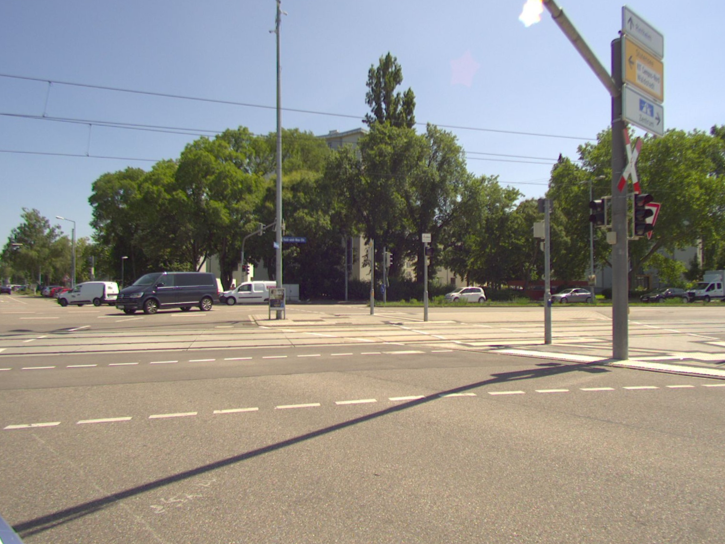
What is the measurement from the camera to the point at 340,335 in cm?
1495

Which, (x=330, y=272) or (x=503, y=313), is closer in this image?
(x=503, y=313)

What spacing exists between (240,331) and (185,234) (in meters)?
44.1

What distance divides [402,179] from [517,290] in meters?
19.3

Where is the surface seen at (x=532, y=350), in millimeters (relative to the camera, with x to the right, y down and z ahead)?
(3844, 1722, 10848)

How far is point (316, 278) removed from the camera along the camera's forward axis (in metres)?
43.4

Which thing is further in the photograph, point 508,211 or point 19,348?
point 508,211

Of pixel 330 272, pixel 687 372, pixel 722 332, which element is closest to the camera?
pixel 687 372

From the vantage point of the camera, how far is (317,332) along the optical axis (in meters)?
15.7

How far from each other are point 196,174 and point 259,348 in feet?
134

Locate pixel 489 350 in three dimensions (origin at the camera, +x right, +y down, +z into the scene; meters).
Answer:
(2.88, 1.73, 10.86)

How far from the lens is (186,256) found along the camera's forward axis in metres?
66.6

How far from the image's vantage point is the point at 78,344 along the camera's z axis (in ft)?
41.0

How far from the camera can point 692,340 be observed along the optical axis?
13.0 metres

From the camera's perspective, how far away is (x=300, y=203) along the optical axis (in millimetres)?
39834

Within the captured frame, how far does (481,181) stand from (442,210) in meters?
4.53

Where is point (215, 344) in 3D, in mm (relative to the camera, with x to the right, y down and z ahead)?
(-3829, 1827, 12410)

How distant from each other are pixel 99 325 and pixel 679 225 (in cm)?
5511

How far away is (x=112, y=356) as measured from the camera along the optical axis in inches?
401

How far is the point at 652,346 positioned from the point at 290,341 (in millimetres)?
9020

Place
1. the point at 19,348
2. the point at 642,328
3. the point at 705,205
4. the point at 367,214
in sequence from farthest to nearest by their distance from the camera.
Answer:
1. the point at 705,205
2. the point at 367,214
3. the point at 642,328
4. the point at 19,348

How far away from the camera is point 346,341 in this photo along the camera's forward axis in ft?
42.7

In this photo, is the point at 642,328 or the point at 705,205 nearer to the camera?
the point at 642,328
